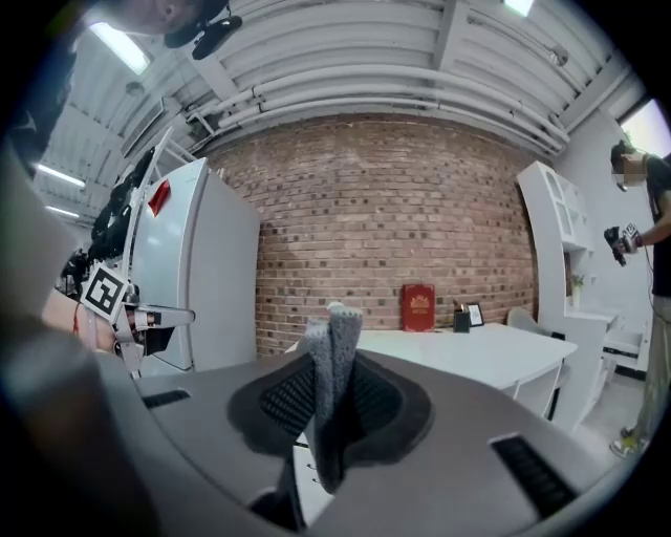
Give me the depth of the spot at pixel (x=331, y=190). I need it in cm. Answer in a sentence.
The camera sees the spot at pixel (x=331, y=190) at a depth of 103 cm.

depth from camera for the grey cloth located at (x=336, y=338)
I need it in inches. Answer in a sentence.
The grey cloth located at (x=336, y=338) sits 3 in from the camera.

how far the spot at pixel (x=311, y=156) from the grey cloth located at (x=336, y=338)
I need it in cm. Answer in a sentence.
A string stretched from the spot at pixel (x=311, y=156) to the grey cloth located at (x=336, y=338) would measure 139 cm.

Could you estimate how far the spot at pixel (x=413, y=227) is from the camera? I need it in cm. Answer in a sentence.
The camera is separated from the spot at pixel (x=413, y=227) by 95 cm.

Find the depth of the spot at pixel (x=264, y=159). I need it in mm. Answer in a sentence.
The spot at pixel (x=264, y=159) lies at roughly 1139 mm from the camera.

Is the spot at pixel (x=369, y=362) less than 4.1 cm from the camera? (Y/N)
N

